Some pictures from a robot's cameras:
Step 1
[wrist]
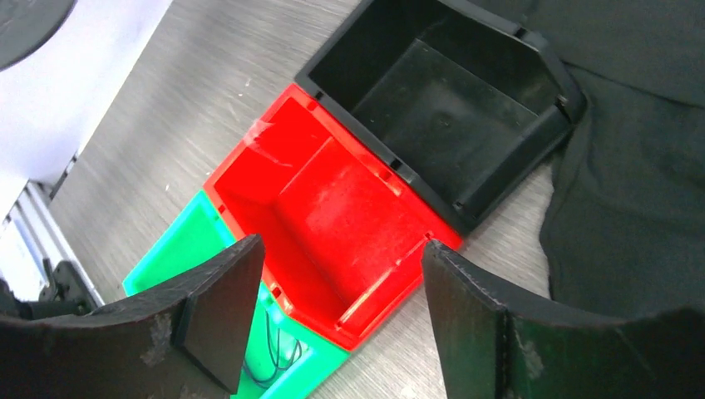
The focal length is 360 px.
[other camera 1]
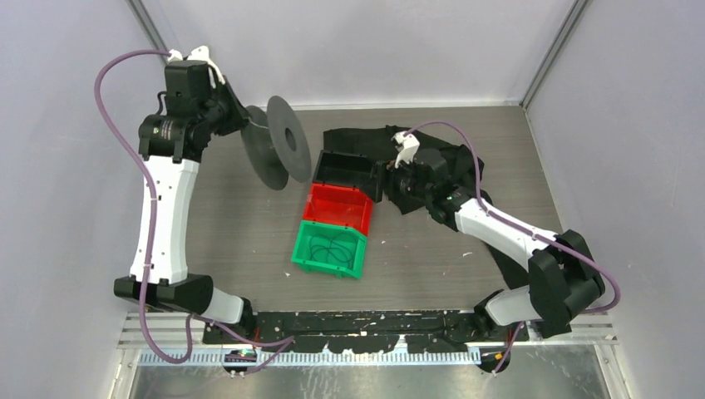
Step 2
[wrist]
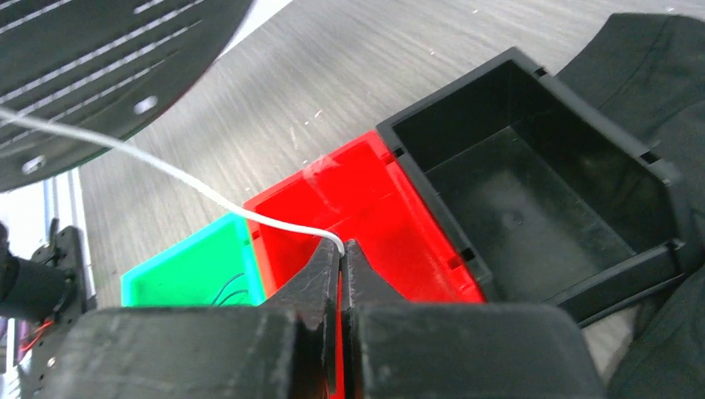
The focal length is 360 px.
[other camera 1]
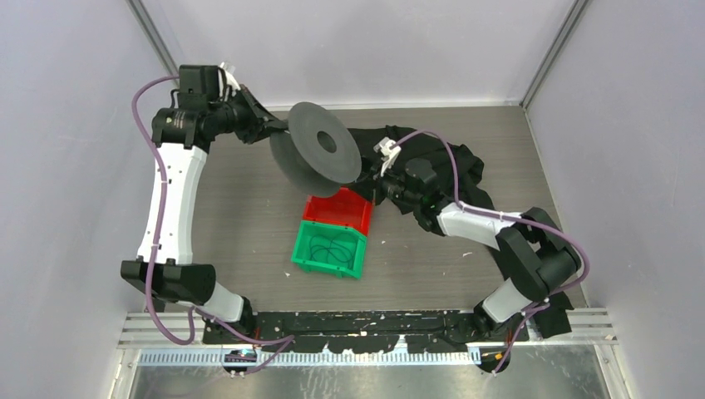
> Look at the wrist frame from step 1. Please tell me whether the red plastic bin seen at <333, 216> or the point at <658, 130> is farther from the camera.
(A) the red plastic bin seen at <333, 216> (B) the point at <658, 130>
A
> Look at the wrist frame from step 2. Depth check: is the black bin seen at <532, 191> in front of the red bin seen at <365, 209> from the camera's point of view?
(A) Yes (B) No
A
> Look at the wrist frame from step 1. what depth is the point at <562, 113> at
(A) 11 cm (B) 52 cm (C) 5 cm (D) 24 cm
D
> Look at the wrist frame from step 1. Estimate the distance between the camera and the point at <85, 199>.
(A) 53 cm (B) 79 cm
A
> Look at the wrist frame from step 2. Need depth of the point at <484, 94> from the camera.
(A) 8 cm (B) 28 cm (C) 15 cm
B
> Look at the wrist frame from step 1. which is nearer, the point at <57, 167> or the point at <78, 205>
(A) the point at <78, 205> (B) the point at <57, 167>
A
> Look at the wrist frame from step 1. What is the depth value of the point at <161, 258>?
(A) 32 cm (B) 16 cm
A
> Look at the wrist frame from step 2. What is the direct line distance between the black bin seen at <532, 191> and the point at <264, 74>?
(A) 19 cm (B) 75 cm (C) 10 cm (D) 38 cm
D
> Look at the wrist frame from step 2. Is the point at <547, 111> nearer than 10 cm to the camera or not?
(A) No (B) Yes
A
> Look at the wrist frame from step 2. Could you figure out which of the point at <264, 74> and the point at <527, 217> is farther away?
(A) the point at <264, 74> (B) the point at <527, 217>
A
